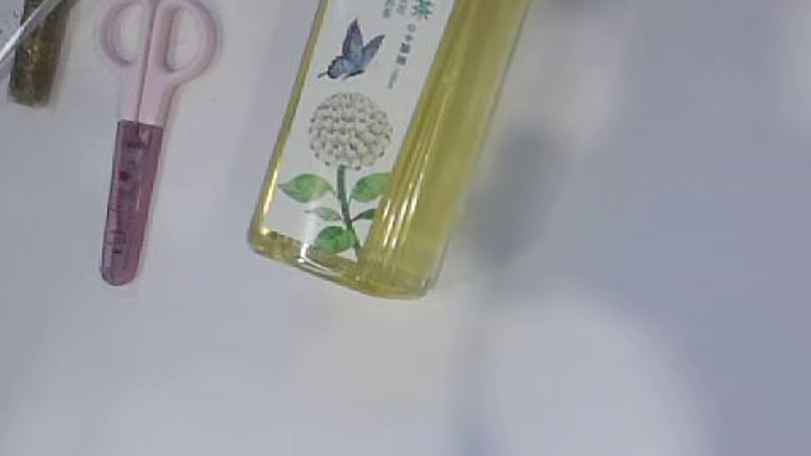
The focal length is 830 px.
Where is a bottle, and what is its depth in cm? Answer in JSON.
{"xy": [417, 24], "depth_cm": 26.9}
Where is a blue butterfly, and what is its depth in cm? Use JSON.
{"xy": [356, 55], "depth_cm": 27.3}
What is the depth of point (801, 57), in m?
0.301
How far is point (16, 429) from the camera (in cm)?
37.2
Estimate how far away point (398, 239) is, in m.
0.278
